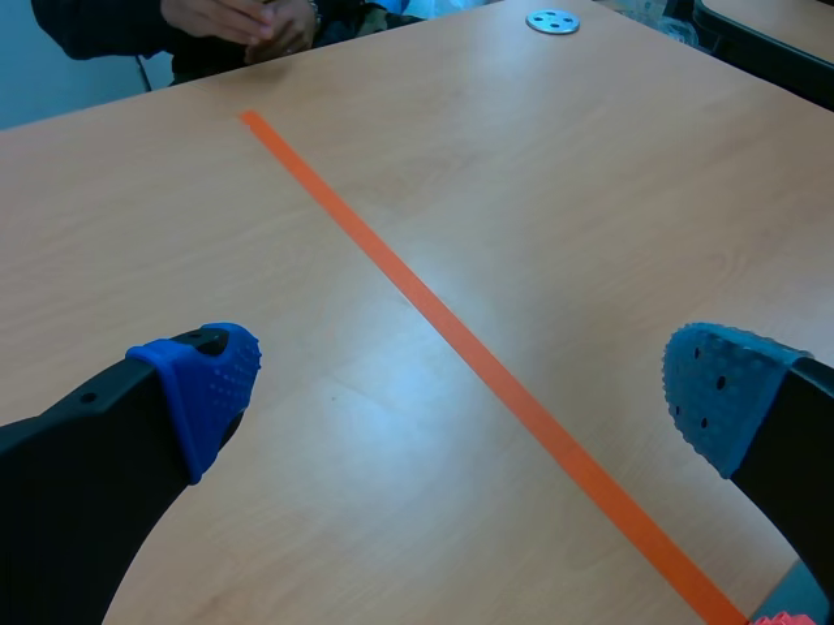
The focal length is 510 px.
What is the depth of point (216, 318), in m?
0.370
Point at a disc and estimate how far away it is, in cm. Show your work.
Pixel: (553, 21)
Edges: (525, 22), (579, 22)
Apparent size = 579 - 525 = 54 px
Physical size ≈ 7.4 cm
Depth = focal length × physical size / apparent size = 510 × 7.4 / 54 = 69.9 cm
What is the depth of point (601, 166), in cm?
50.0
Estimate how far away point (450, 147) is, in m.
0.503
